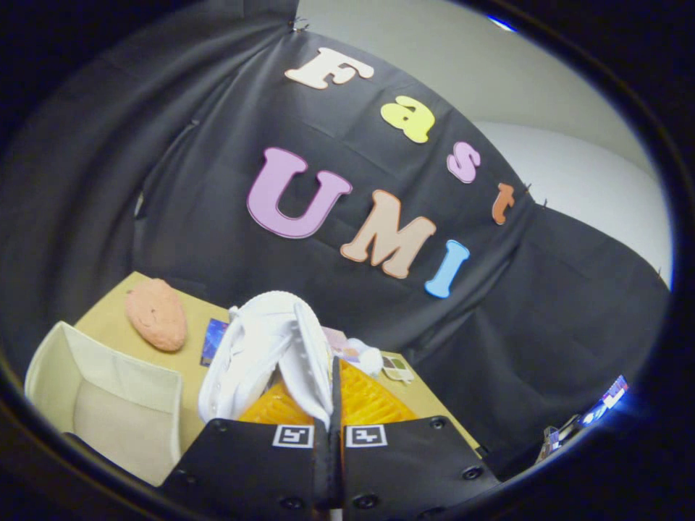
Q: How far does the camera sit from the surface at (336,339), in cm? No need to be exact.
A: 70 cm
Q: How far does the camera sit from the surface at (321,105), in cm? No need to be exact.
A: 70 cm
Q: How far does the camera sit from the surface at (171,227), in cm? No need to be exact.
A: 65 cm
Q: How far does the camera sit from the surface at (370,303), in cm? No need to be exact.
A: 100 cm
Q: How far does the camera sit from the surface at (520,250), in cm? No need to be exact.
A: 122 cm
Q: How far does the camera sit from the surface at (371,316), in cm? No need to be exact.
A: 102 cm
